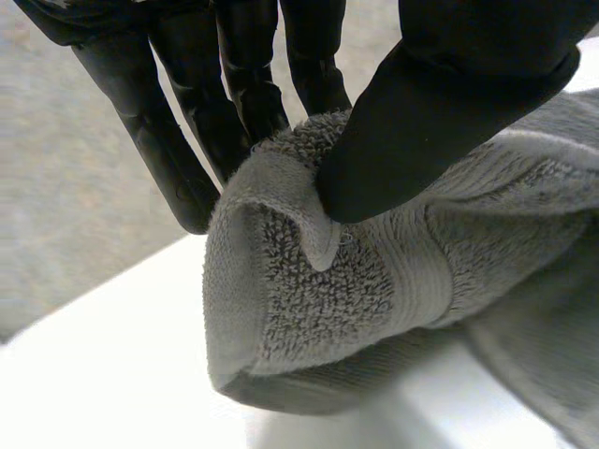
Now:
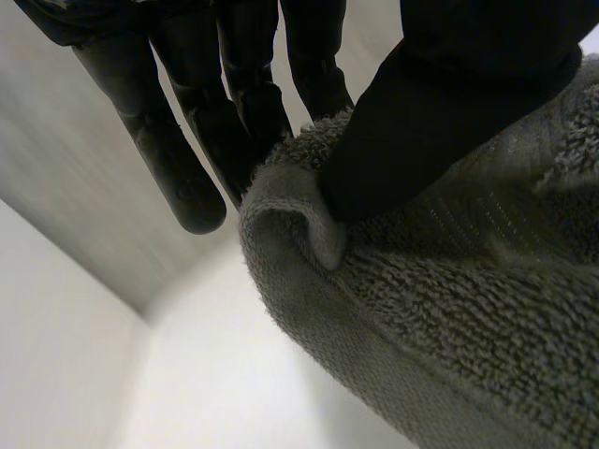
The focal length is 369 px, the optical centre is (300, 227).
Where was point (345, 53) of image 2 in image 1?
hidden
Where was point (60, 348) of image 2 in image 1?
out of view
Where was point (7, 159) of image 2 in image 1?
out of view
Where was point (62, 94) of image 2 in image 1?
out of view
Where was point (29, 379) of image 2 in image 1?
out of view
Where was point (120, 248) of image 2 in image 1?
out of view
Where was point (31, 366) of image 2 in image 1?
out of view
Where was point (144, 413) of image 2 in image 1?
out of view
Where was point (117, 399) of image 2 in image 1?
out of view
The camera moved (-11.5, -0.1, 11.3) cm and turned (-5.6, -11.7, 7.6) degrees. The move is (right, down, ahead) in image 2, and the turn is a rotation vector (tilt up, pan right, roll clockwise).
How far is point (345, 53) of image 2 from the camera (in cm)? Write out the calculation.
Match in image 1: hidden, so can't triangulate
Estimated depth ≈ 57.5 cm
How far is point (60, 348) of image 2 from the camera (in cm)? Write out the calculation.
Match in image 1: out of view, so can't triangulate
Estimated depth ≈ 43.3 cm
